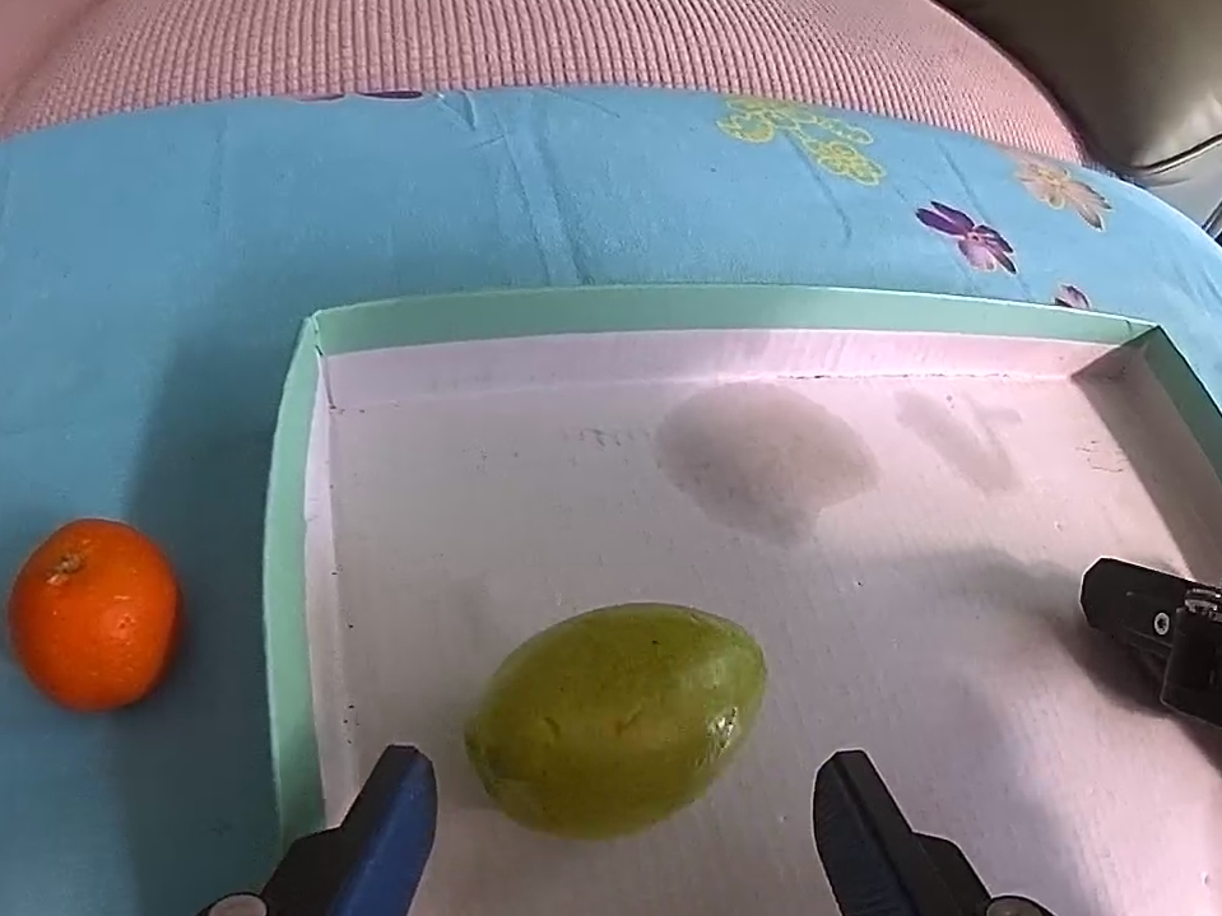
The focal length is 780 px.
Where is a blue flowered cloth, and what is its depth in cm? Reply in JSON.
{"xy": [105, 292], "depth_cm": 19.0}
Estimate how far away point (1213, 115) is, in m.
0.406
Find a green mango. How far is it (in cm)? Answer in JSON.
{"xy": [621, 712], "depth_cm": 11.8}
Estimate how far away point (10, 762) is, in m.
0.123
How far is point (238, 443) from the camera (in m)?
0.175
